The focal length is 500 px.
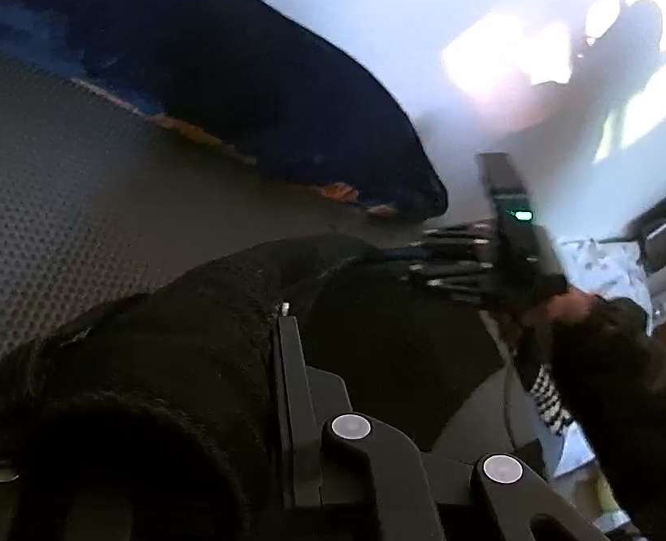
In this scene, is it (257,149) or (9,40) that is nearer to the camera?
(9,40)

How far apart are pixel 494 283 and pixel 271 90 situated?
231mm

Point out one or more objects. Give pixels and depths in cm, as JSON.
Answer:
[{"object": "black pants", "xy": [127, 420], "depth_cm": 6.9}, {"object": "plush blue dog-print blanket", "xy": [87, 17], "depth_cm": 25.5}]

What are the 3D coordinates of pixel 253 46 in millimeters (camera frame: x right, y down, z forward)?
(-55, -164, 338)

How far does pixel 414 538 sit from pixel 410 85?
1.598ft

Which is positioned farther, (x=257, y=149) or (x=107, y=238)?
(x=257, y=149)

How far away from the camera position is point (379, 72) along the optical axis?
458mm

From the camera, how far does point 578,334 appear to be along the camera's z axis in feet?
1.37

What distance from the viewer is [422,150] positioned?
0.55m

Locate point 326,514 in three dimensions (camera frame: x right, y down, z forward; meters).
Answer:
(0.000, 0.039, 0.073)

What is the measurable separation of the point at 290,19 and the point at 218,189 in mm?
145

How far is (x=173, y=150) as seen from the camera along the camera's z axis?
0.32 metres

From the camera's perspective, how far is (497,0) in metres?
0.41

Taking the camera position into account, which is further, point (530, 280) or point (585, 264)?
point (585, 264)

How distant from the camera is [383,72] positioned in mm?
460

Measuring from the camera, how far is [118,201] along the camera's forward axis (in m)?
0.26

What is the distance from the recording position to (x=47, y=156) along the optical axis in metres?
0.23

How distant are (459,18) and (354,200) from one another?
21.1 centimetres
